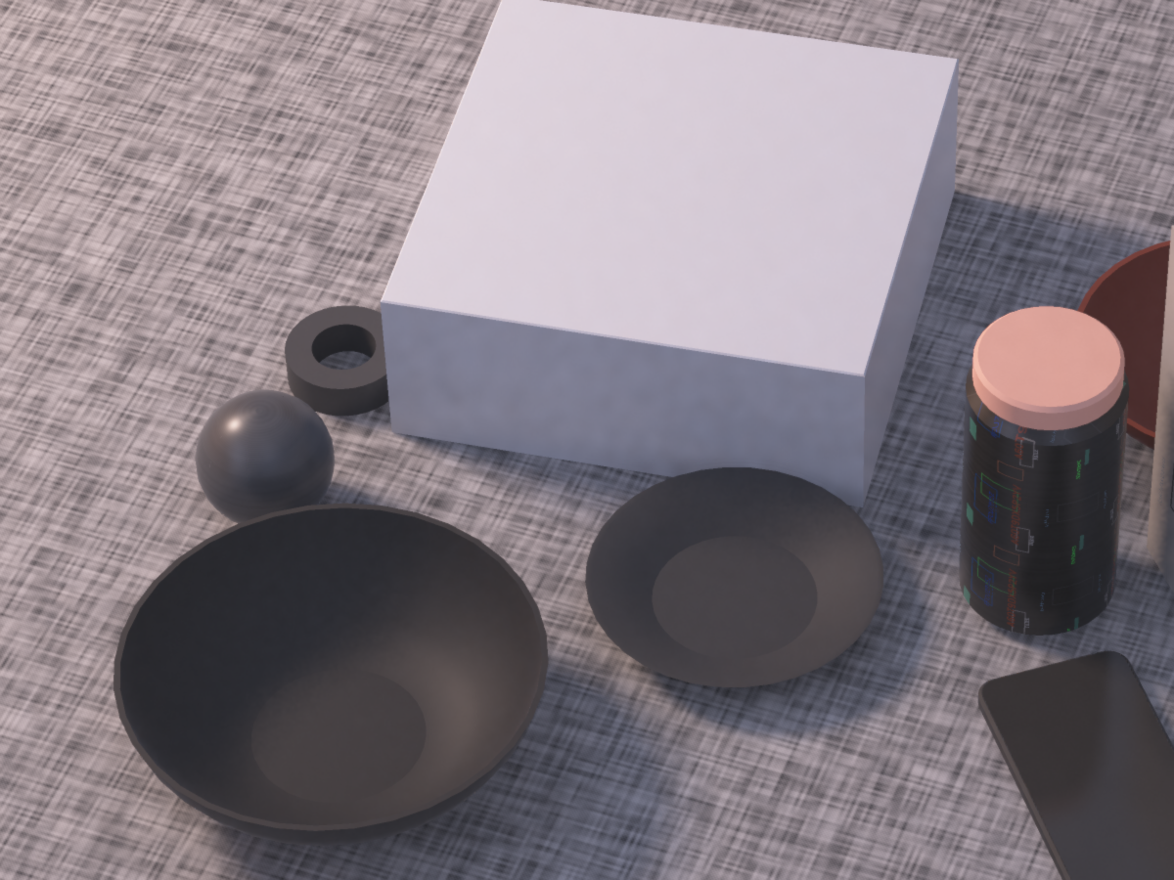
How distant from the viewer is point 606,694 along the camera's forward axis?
2.191 meters

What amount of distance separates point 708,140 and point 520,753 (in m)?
0.341

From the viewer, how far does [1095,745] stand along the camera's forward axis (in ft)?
7.052

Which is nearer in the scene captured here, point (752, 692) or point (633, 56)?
point (752, 692)

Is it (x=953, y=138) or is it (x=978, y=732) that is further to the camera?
(x=953, y=138)

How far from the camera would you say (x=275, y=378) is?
7.687 ft

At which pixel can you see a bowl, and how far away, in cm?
(331,673), 220.1 cm

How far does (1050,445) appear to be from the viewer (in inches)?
83.01

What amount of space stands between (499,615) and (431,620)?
0.039 metres

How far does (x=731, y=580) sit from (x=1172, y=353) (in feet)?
0.800

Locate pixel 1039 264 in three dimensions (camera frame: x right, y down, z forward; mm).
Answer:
(229, -89, 2382)

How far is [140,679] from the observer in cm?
215.7

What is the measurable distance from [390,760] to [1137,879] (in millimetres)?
345

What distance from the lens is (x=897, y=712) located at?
217.8 centimetres

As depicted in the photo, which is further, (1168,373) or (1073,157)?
(1073,157)

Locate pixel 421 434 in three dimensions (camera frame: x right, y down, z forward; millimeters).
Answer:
(-81, -3, 2309)

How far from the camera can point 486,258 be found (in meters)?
2.267

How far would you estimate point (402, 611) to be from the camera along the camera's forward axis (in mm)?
2209
